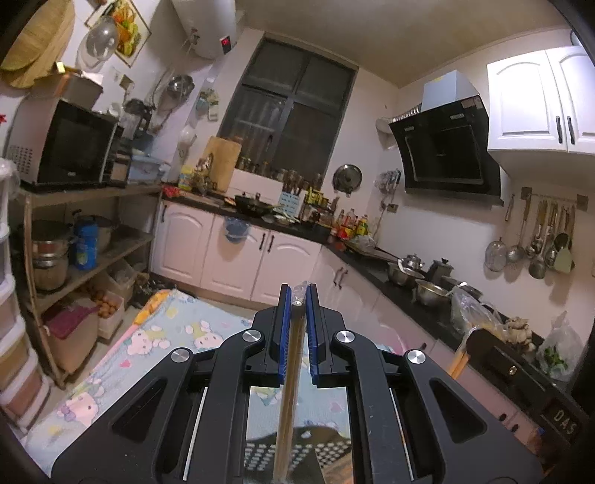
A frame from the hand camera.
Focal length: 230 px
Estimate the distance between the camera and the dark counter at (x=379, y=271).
roughly 1.11 metres

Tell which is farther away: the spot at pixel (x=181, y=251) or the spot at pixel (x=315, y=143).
the spot at pixel (x=315, y=143)

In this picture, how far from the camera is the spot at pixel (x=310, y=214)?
roughly 2.13 metres

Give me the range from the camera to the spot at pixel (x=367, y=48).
roughly 1.68 metres

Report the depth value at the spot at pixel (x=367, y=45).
roughly 1.64 metres

